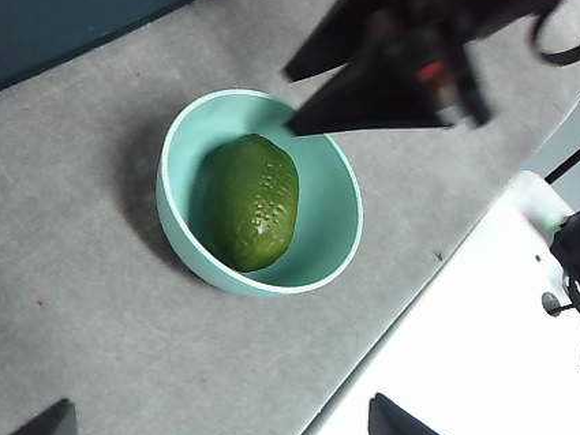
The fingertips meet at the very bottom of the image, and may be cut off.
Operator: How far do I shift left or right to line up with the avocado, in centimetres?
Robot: 1.4cm right
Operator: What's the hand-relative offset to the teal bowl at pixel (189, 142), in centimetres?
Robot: 2.2cm left; 1.2cm up; 25.5cm forward
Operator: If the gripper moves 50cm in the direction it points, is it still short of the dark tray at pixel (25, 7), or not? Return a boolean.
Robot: false
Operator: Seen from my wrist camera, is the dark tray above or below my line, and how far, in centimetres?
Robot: 8.5cm up
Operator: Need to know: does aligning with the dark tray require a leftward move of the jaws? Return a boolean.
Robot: true
